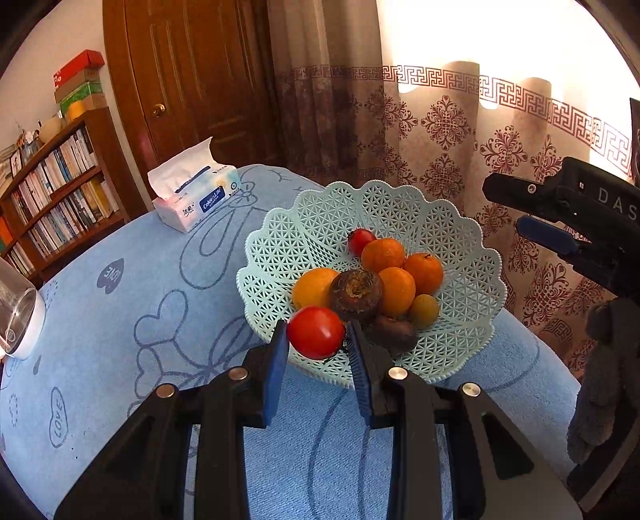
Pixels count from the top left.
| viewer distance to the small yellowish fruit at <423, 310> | 179 mm. |
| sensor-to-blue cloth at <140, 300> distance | 237 mm. |
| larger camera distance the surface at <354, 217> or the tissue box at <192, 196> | The tissue box at <192, 196>. |
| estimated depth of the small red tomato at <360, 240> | 240 mm. |
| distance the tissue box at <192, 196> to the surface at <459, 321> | 354 mm. |
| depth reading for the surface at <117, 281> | 265 mm. |
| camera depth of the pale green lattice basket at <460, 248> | 209 mm. |
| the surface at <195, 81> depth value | 816 mm. |
